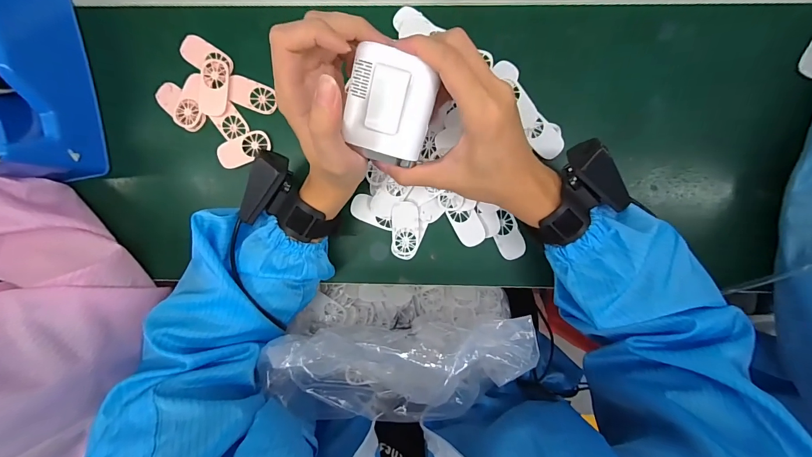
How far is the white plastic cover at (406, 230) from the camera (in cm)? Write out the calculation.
Endpoints: (406, 201), (406, 259)
Real size ≈ 6.4 cm
Apparent size = 259 - 201 = 58 px
Focal length ≈ 350 px
Depth = focal length * real size / apparent size = 350 * 6.4 / 58 = 38.6 cm
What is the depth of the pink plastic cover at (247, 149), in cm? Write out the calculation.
Endpoints: (218, 160), (269, 139)
Real size ≈ 6.0 cm
Apparent size = sqrt((269 - 218)^2 + (160 - 139)^2) = 55 px
Depth = focal length * real size / apparent size = 350 * 6.0 / 55 = 38.2 cm
